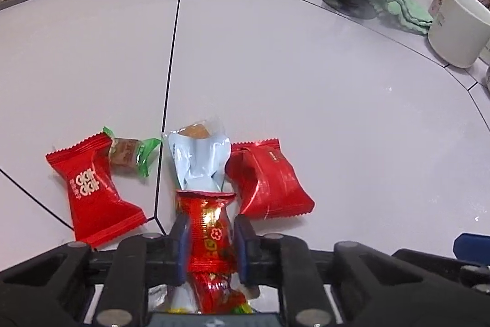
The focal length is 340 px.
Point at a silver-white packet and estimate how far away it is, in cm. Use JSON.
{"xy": [198, 162], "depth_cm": 21.9}
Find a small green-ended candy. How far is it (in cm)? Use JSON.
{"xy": [131, 157], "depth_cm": 22.6}
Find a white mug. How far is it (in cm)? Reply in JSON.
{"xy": [459, 26], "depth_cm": 32.9}
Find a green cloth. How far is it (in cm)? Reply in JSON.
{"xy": [406, 3], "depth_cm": 39.4}
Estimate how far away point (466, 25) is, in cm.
32.2
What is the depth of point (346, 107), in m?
0.301
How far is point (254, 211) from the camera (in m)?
0.196
